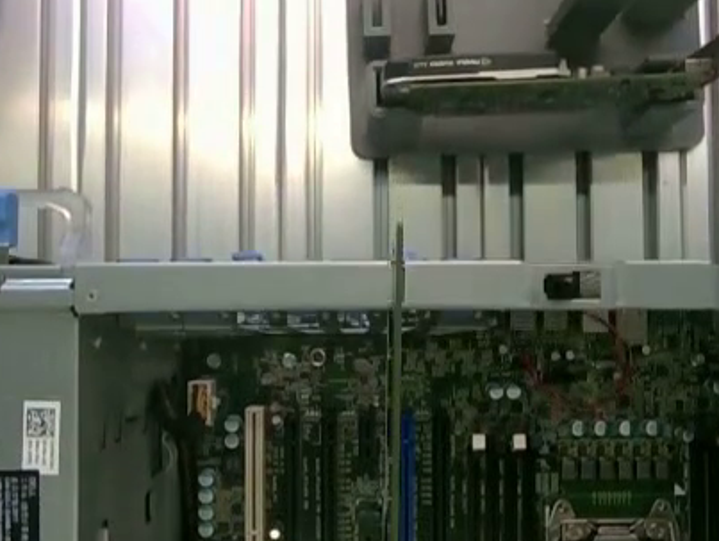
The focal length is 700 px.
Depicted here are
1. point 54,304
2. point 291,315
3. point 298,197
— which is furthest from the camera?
point 298,197

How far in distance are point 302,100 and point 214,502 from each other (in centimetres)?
23.8

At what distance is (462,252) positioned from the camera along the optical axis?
417 mm

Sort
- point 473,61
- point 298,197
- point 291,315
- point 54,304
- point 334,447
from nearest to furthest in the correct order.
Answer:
point 54,304 < point 291,315 < point 473,61 < point 334,447 < point 298,197

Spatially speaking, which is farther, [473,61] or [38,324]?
[473,61]

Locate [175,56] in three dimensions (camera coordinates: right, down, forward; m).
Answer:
(-0.109, -0.126, 0.429)

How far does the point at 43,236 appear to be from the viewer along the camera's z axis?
40.8 centimetres

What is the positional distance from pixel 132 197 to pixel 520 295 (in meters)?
0.262

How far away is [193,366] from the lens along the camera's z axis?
0.389 metres

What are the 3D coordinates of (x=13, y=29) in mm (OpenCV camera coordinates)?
(-206, -143, 430)

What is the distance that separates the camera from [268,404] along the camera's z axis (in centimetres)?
38.6

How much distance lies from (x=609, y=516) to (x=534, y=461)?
5.3 centimetres

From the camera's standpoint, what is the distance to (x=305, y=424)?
1.264 ft

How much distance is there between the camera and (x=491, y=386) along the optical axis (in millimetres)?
383

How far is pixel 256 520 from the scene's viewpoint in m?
0.366

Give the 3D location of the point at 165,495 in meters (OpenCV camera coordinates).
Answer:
(-0.100, 0.115, 0.349)

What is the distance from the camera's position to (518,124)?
1.368 feet

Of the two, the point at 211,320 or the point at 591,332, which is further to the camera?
the point at 591,332

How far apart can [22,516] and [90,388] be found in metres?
0.050

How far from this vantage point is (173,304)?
24.3cm

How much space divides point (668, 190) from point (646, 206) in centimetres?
1.6

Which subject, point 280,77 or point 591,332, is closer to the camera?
point 591,332

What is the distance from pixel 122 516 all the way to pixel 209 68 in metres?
0.264
